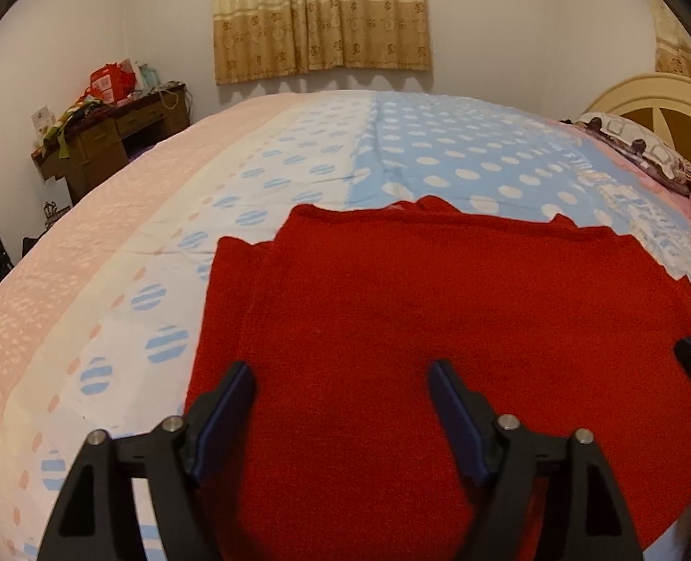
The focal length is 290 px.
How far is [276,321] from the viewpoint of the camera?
129mm

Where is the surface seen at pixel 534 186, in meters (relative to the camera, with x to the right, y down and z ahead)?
(0.238, -0.120, 0.294)

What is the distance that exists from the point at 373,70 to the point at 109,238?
204.5cm

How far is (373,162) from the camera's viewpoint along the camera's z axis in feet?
1.052

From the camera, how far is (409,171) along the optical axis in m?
0.307

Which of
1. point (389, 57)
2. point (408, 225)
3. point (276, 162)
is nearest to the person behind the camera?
point (408, 225)

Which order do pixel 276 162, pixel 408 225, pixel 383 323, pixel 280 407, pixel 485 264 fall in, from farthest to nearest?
1. pixel 276 162
2. pixel 408 225
3. pixel 485 264
4. pixel 383 323
5. pixel 280 407

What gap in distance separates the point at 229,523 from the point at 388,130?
1.760ft

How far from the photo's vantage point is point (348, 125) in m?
0.466

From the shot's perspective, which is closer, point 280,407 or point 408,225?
point 280,407

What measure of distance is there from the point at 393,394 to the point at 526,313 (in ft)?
0.280

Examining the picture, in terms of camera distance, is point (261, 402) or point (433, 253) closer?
point (261, 402)

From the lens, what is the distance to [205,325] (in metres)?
0.132

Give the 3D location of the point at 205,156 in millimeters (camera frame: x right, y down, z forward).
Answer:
(-228, -207, 407)

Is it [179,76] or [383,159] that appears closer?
[383,159]

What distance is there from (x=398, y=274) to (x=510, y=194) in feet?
0.723

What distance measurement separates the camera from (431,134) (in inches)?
17.31

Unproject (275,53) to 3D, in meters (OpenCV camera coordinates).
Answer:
(-0.475, -1.589, 1.516)

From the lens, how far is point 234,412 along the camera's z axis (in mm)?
83

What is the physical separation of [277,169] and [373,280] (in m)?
0.252

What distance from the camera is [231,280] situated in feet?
0.494

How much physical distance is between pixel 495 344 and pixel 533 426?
0.138ft

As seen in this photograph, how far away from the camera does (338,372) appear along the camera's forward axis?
4.26 inches
